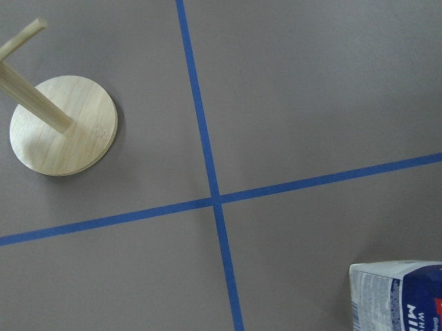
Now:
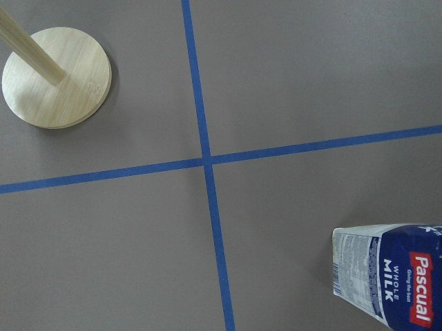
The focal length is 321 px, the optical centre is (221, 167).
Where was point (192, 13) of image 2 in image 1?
[194, 54]
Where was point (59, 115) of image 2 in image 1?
[67, 162]
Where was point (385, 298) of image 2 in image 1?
out of view
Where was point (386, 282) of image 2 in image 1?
[411, 329]
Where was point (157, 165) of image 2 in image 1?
[165, 208]
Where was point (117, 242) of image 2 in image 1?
[128, 289]
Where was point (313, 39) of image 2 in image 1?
[315, 72]
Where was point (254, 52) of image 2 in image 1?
[257, 89]
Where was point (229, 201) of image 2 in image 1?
[241, 241]
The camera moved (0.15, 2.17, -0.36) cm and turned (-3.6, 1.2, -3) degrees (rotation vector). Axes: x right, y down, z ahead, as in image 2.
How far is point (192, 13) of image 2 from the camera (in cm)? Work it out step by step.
Match in image 1: (194, 54)
Lens distortion: small
Corrected for the turn = (194, 54) rotated by (3.6, -1.2, 3) degrees = (193, 29)
Shift in y = 29 - 13 = 16 px
Pixels from centre = 29 - 167 = -138 px
Depth = (focal length * move down - pixels from centre * move ahead) / shift = (321 * 2.17 - (-138) * (-0.36)) / 16 = (696.57 - 49.68) / 16 = 646.89 / 16 = 40.4 cm
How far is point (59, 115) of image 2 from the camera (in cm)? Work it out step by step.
Match in image 1: (67, 162)
Lens distortion: small
Corrected for the turn = (67, 162) rotated by (3.6, -1.2, 3) degrees = (59, 133)
Shift in y = 133 - 115 = 18 px
Pixels from centre = 133 - 167 = -34 px
Depth = (focal length * move down - pixels from centre * move ahead) / shift = (321 * 2.17 - (-34) * (-0.36)) / 18 = (696.57 - 12.24) / 18 = 684.33 / 18 = 38.0 cm
